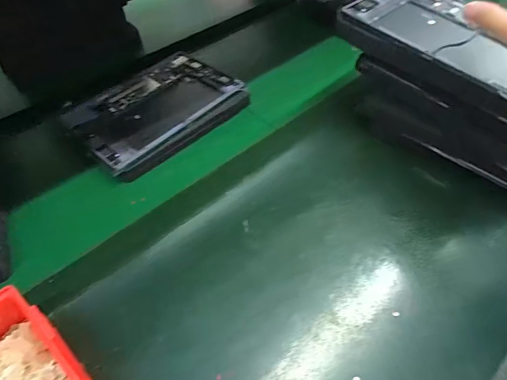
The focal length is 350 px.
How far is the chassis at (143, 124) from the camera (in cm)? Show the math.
Endpoints: (88, 152), (220, 71)
Real size ≈ 25.3 cm
Size in pixels = sqrt((220 - 88)^2 + (152 - 71)^2) = 155 px
Depth = focal length * real size / size in pixels = 350 * 25.3 / 155 = 57.1 cm
